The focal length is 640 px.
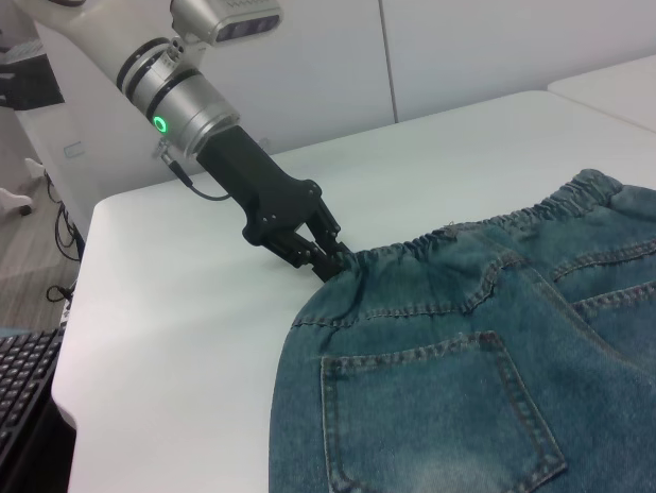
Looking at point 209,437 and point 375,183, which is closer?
point 209,437

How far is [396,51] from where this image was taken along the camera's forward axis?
0.80m

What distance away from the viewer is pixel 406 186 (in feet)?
2.17

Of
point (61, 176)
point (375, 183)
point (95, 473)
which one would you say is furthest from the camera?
point (61, 176)

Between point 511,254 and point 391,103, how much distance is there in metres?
0.41

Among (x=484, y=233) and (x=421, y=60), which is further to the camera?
(x=421, y=60)

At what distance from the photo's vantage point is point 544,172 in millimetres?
625

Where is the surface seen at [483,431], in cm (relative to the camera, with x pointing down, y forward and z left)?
(10.3, 35.8, -8.7)

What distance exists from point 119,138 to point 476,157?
0.42 meters

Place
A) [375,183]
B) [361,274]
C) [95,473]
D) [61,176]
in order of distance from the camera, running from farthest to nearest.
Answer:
[61,176] > [375,183] > [361,274] > [95,473]

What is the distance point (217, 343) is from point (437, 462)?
19.7 centimetres

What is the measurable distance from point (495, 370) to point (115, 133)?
0.57 m

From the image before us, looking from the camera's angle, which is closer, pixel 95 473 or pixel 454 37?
pixel 95 473

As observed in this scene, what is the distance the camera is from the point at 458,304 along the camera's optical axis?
458 mm

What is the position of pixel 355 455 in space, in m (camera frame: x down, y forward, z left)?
(0.117, 0.362, -0.015)

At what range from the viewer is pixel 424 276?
19.58 inches

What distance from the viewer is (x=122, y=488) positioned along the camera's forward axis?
1.217 feet

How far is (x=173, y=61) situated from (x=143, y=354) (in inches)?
8.50

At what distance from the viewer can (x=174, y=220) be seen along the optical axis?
705 mm

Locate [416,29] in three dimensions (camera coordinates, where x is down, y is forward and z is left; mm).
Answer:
(-267, 794, -109)

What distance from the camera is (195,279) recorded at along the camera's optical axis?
0.57m

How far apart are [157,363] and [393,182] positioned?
0.32 meters

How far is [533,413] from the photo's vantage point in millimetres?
363
